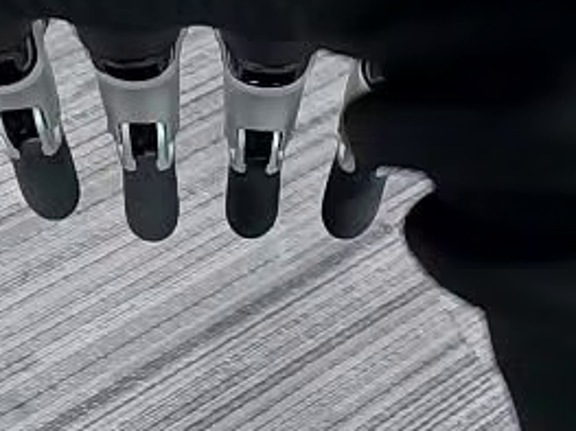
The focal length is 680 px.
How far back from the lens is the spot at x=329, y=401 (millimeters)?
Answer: That's 553 mm.
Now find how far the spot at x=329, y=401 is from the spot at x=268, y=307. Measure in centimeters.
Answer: Estimated: 9.3 cm.
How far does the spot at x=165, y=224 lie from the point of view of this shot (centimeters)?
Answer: Approximately 17.7 cm.
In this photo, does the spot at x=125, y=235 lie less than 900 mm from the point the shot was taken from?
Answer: Yep
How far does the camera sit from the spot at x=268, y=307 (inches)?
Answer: I'd say 22.3 in.
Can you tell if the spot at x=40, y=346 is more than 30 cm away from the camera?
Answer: Yep
